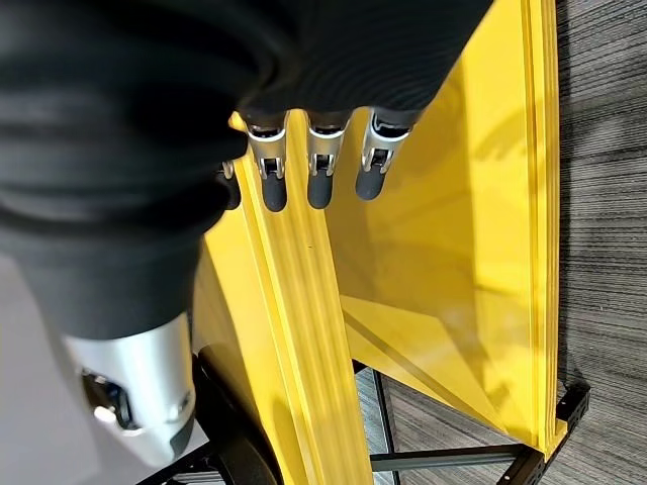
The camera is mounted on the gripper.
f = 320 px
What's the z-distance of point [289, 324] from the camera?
7.4 in
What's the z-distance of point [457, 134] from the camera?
15.9 in
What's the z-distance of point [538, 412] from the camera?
17.2 in
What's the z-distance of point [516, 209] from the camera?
14.8 in
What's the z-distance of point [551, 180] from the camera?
13.9 in
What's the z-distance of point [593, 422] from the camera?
21.0 in
